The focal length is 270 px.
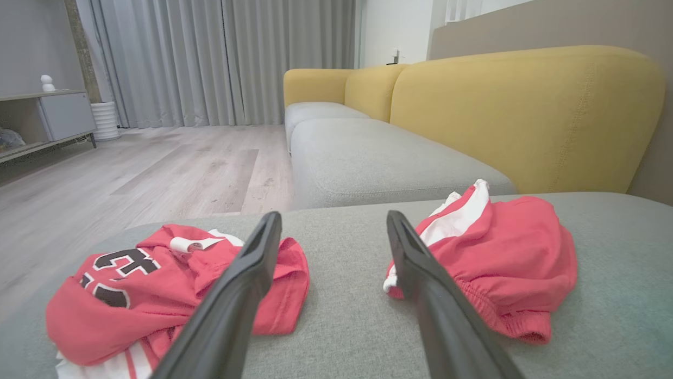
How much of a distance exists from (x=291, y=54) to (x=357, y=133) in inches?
109.22

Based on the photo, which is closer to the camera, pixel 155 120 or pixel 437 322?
pixel 437 322

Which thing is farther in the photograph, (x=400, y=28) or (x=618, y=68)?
(x=400, y=28)

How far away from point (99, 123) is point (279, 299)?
3255 millimetres

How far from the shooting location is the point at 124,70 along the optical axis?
3.020 m

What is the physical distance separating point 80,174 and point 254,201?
4.384 feet

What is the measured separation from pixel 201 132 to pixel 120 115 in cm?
118.3

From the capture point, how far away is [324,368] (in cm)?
18.5

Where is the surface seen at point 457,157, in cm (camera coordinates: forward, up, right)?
(81.4, 9.8, 36.9)

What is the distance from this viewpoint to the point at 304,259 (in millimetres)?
254

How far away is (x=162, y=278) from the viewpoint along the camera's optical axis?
19.6 cm

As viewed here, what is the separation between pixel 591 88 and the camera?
59.3 cm

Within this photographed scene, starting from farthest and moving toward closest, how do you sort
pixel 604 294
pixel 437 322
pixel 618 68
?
pixel 618 68
pixel 604 294
pixel 437 322

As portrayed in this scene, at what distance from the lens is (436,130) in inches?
45.42

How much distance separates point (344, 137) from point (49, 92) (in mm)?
2451

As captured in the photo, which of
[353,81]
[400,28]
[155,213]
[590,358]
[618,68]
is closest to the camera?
[590,358]

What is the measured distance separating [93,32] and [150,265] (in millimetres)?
3964

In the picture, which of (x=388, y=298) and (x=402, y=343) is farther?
(x=388, y=298)

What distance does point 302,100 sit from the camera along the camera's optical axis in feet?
9.051

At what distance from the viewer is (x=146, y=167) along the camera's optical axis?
1804 millimetres

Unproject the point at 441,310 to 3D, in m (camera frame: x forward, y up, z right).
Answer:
(0.063, -0.030, 0.026)

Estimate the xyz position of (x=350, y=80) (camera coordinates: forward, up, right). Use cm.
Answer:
(252.8, 102.1, 12.9)

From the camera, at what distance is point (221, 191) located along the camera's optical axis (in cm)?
144.7
